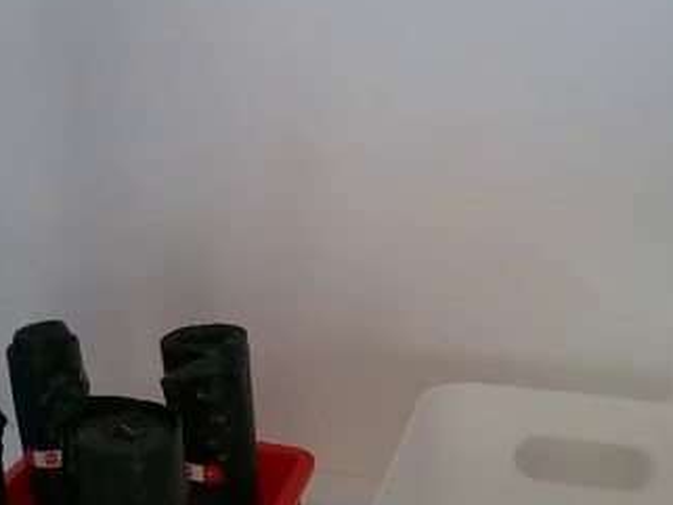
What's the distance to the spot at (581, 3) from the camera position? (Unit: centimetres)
48.8 cm
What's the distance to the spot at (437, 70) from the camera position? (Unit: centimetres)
51.6 cm
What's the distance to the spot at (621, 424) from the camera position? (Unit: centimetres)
47.9 cm
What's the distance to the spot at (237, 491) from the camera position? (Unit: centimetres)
44.6 cm
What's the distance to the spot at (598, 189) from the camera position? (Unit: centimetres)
51.2 cm
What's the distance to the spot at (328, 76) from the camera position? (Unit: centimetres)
53.3 cm
